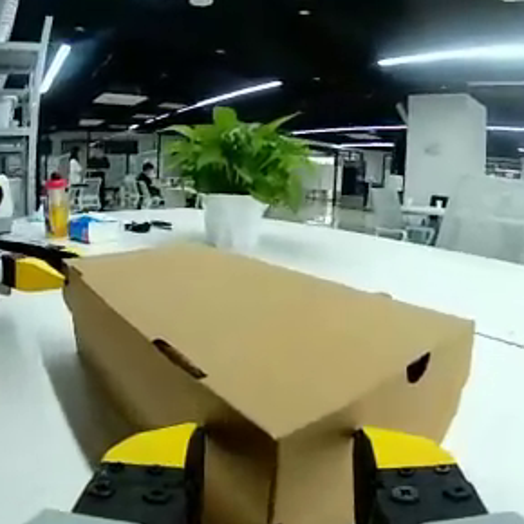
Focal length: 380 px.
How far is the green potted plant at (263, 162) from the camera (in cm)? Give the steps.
True span ≈ 26.2 cm
Edges: (203, 192), (303, 143)
Span in the image = √((303 − 203)² + (192 − 143)²) = 111 px
Distance = focal length × true span ÷ span in the image = 380 × 26.2 ÷ 111 = 89.7 cm
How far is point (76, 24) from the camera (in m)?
3.120
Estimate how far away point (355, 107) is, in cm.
519.2
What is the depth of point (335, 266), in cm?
76.9
